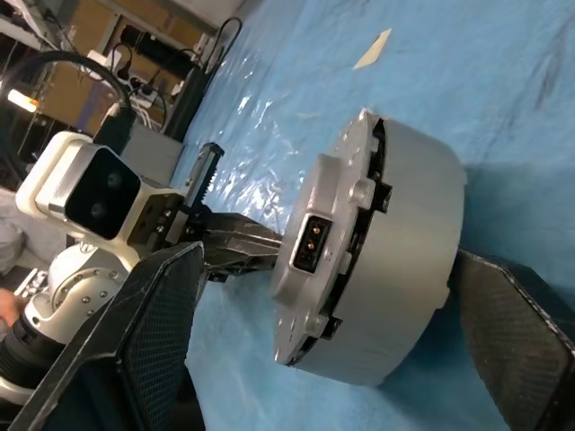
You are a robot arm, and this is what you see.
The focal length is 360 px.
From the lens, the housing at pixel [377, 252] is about 86 millimeters away.
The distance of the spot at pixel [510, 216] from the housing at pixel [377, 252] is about 59 millimeters.
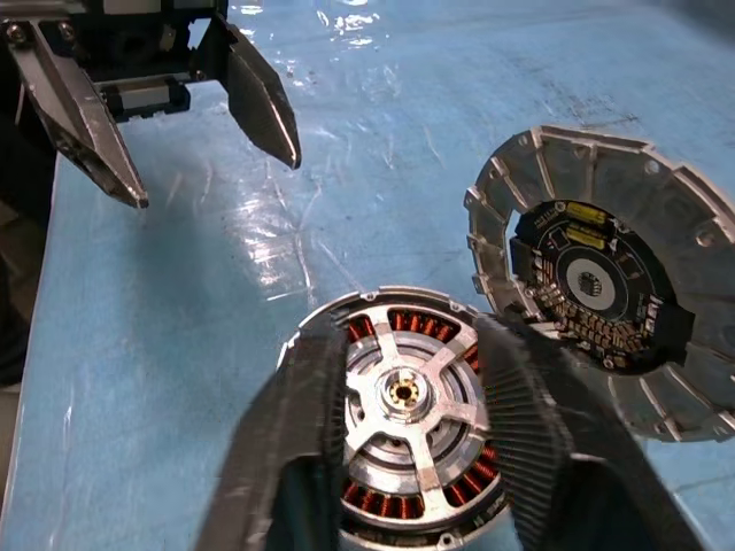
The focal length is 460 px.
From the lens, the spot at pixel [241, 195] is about 265 millimeters away.
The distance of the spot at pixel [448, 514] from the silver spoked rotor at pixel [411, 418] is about 30 millimeters.
